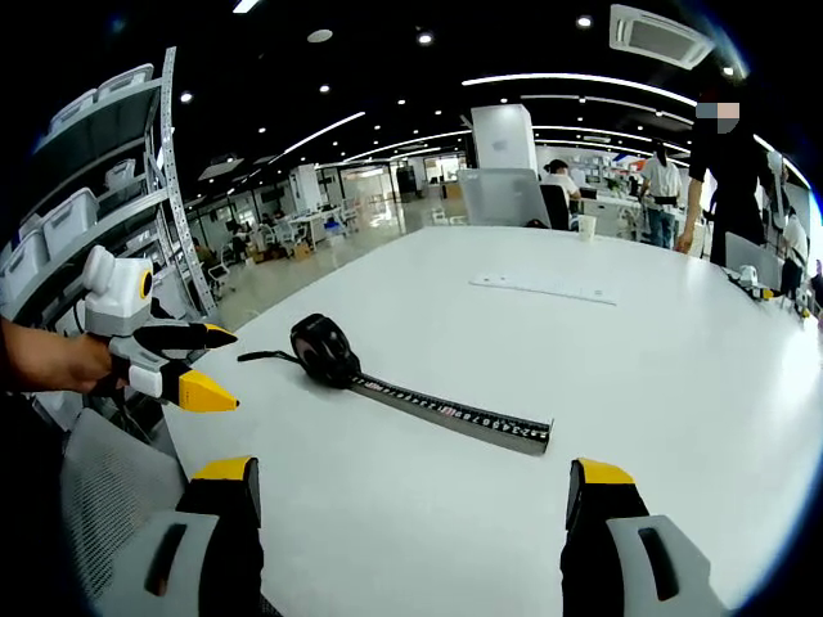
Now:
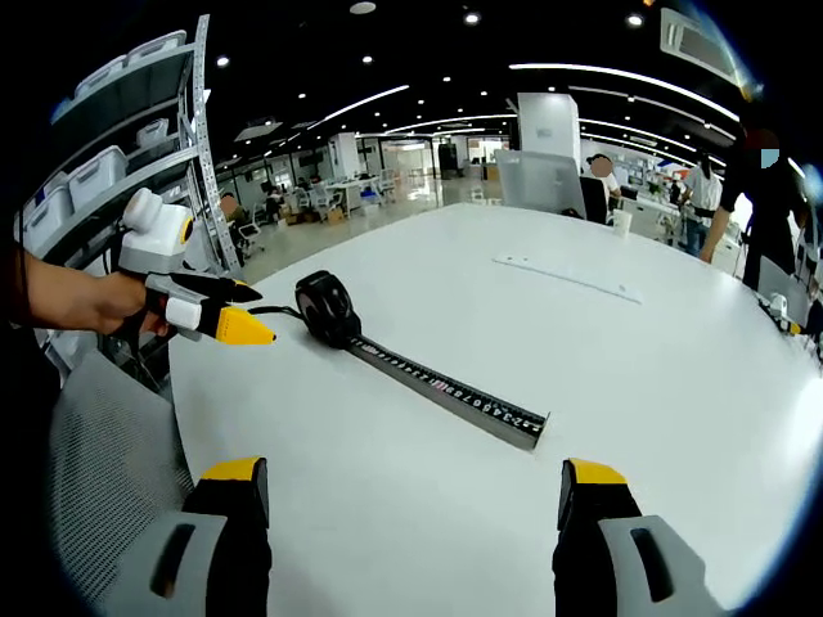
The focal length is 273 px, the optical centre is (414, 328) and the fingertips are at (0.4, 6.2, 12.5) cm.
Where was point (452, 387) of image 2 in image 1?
[459, 411]
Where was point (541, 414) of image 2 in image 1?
[545, 422]
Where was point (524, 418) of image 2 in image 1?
[530, 428]
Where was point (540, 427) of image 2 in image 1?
[547, 433]
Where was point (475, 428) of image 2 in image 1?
[484, 444]
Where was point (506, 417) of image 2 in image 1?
[514, 430]
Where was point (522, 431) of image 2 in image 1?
[531, 439]
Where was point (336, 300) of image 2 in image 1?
[335, 342]
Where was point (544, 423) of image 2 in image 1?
[549, 430]
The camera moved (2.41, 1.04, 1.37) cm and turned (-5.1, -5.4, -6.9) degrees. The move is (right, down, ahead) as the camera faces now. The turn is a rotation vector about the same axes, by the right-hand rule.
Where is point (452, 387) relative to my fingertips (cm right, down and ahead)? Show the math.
Match in image 1: (459, 411)
Lens distortion: small
Corrected for the turn = (459, 411) rotated by (5.1, 5.4, 6.9) degrees = (476, 393)
Parallax in x = 476 - 452 = 24 px
Pixels from centre = 476 - 414 = 62 px
Depth = (focal length * move right - pixels from centre * move ahead) / parallax = (273 * 2.41 - 62 * 1.37) / 24 = (657.93 - 84.94) / 24 = 572.99 / 24 = 23.9 cm
Right of the camera ~ 3.4 cm
Down from the camera ~ 5.3 cm
From the fingertips = (right, down, depth) - fingertips = (3.4, 5.3, 23.9) - (0.4, 6.2, 12.5) = (3.0, -0.9, 11.4) cm
Is that point where the fingertips would close? no
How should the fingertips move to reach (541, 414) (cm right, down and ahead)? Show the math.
Match in image 1: (545, 422)
Lens distortion: too large to triangulate
Depth ~ 20.9 cm
Right of the camera ~ 10.9 cm
Down from the camera ~ 7.4 cm
From the fingertips = (right, down, depth) - fingertips = (10.9, 7.4, 20.9) - (0.4, 6.2, 12.5) = (10.5, 1.2, 8.4) cm
Is that point where the fingertips would close? no
